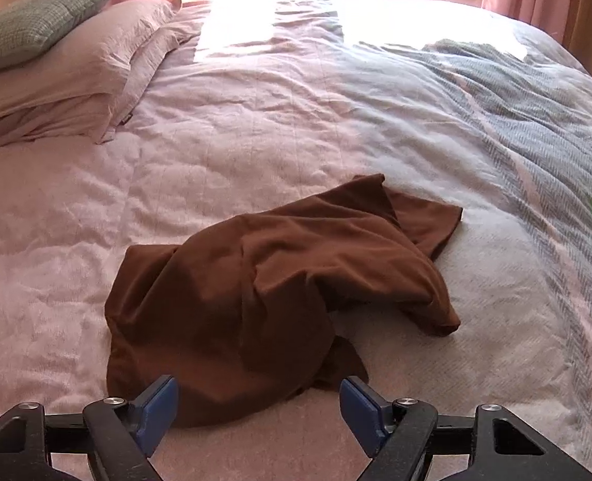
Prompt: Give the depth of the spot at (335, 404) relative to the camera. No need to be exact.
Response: 36 cm

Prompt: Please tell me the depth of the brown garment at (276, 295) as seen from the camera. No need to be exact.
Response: 35 cm

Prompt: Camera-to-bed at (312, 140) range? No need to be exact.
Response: 64 cm

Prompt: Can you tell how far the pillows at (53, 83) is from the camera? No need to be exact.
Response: 66 cm

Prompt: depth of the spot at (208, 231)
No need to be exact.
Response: 47 cm

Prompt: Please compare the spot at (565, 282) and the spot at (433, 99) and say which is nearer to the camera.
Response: the spot at (565, 282)

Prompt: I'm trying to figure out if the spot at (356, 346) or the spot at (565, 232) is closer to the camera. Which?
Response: the spot at (356, 346)

